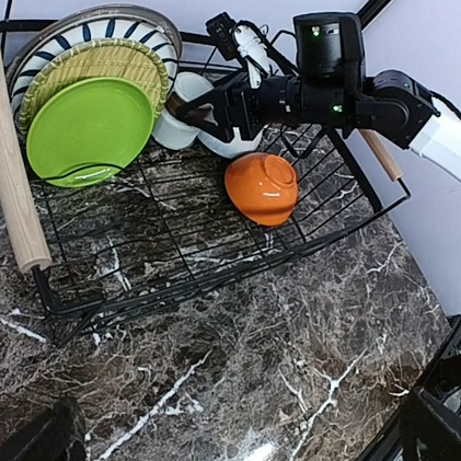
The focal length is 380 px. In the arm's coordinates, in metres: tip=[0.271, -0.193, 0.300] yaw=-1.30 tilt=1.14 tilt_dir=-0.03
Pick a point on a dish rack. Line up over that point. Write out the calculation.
Dish rack: pixel (142, 241)
Where the gripper would land: (75, 435)
Error right in the picture ≈ 0.044 m
Error up in the picture ≈ 0.231 m
Picture right, in the arm's axes = (cos(yaw), sin(yaw)) = (cos(-1.30), sin(-1.30)) = (0.267, -0.964)
Picture up, in the arm's axes = (-sin(yaw), cos(yaw)) = (0.964, 0.267)
Move = error right × picture right + error up × picture up = 0.044 × (0.267, -0.964) + 0.231 × (0.964, 0.267) = (0.234, 0.019) m
Goal = tip + move = (0.271, -0.193) + (0.234, 0.019) = (0.505, -0.174) m
Length of the move = √(0.234² + 0.019²) = 0.235 m
Lined up already (within 0.02 m)? 0.235 ≥ 0.02, so no
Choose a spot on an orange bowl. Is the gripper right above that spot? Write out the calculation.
Orange bowl: pixel (260, 180)
Where the gripper would land: (75, 435)
Error right in the picture ≈ 0.168 m
Error up in the picture ≈ 0.329 m
Picture right, in the arm's axes = (cos(yaw), sin(yaw)) = (cos(-1.30), sin(-1.30)) = (0.267, -0.964)
Picture up, in the arm's axes = (-sin(yaw), cos(yaw)) = (0.964, 0.267)
Move = error right × picture right + error up × picture up = 0.168 × (0.267, -0.964) + 0.329 × (0.964, 0.267) = (0.362, -0.074) m
Goal = tip + move = (0.271, -0.193) + (0.362, -0.074) = (0.633, -0.267) m
Length of the move = √(0.362² + (-0.074)²) = 0.369 m
Lined up (within 0.02 m)? 0.369 ≥ 0.02, so no
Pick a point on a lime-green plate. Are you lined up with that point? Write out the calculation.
Lime-green plate: pixel (96, 123)
Where the gripper would land: (75, 435)
Error right in the picture ≈ -0.055 m, ignoring height (the point only appears right of the landing spot because of the viewpoint)
Error up in the picture ≈ 0.303 m
Picture right, in the arm's axes = (cos(yaw), sin(yaw)) = (cos(-1.30), sin(-1.30)) = (0.267, -0.964)
Picture up, in the arm's axes = (-sin(yaw), cos(yaw)) = (0.964, 0.267)
Move = error right × picture right + error up × picture up = -0.055 × (0.267, -0.964) + 0.303 × (0.964, 0.267) = (0.277, 0.134) m
Goal = tip + move = (0.271, -0.193) + (0.277, 0.134) = (0.548, -0.059) m
Length of the move = √(0.277² + 0.134²) = 0.308 m
Lined up (within 0.02 m)? 0.308 ≥ 0.02, so no
